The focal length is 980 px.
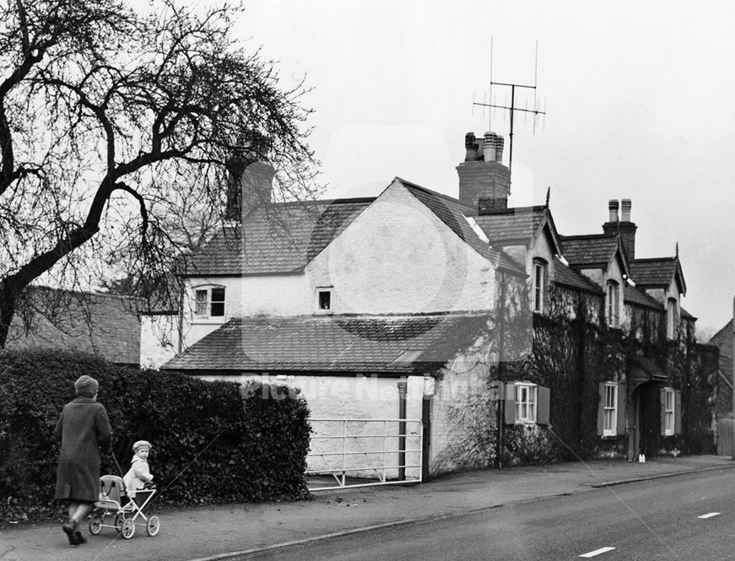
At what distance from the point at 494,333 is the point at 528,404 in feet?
9.56

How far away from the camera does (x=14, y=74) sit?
54.4 ft

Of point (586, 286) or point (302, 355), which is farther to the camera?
point (586, 286)

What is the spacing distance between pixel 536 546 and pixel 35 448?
21.1 ft

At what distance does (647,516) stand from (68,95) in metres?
12.0

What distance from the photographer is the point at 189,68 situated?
18.2 m

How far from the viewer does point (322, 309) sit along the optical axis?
90.0ft

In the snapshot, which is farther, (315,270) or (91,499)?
(315,270)

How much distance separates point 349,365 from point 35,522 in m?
11.3

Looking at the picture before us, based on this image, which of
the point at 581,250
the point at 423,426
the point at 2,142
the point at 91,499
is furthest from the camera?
the point at 581,250

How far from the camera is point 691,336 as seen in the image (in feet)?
132

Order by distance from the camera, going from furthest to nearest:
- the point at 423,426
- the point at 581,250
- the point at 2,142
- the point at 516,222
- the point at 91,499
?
the point at 581,250 → the point at 516,222 → the point at 423,426 → the point at 2,142 → the point at 91,499

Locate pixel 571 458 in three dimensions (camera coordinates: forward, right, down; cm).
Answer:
(2887, 601, 524)

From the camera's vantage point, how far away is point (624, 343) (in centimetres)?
3324

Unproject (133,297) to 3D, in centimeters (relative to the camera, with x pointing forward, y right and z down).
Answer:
(2006, -475, 34)

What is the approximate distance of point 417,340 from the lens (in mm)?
24144

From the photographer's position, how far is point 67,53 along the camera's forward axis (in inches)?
663

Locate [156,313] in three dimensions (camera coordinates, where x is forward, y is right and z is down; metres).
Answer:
(24.12, -5.15, 0.80)

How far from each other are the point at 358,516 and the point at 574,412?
15712 millimetres

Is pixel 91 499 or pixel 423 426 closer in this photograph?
pixel 91 499

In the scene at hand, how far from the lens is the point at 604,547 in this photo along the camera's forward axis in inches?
459

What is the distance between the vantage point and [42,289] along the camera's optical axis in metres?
18.5

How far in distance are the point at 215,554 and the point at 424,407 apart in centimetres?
1114
